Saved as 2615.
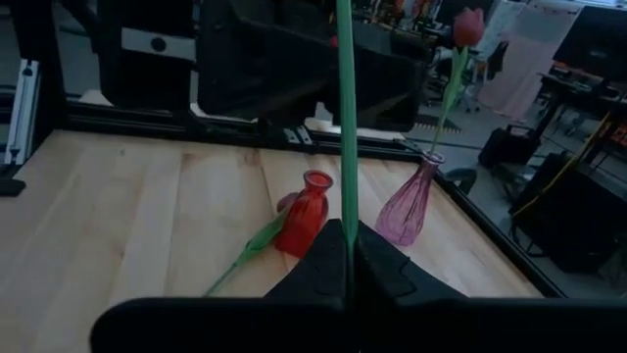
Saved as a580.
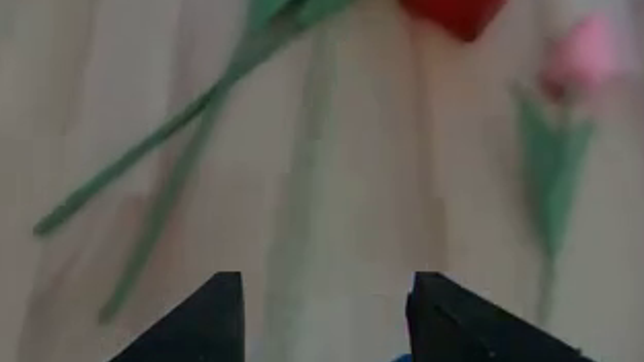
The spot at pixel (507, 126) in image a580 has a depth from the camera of 36.6 centimetres.
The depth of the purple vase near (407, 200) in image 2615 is 47.2 centimetres.
